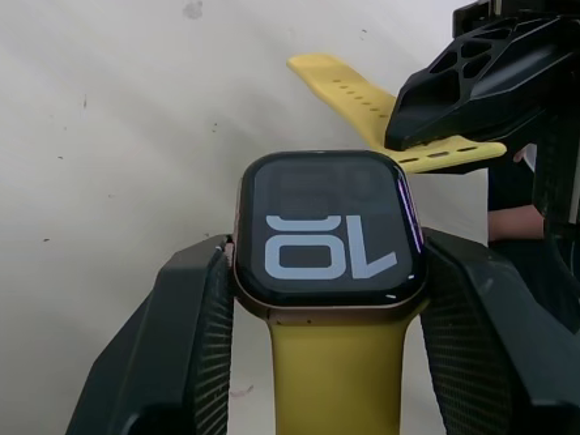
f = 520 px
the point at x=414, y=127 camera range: 4.7 inches
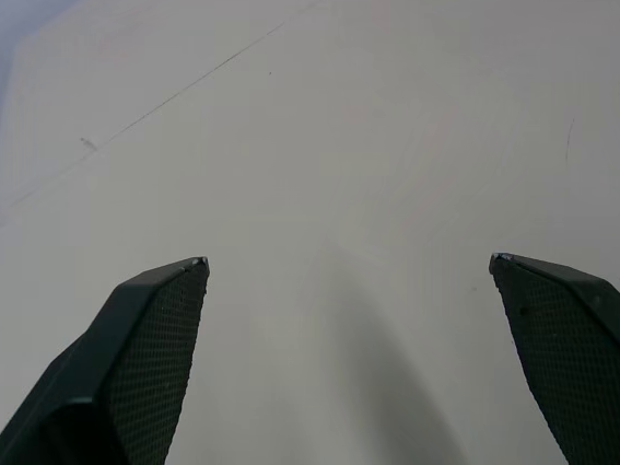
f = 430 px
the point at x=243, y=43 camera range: 13.5 inches
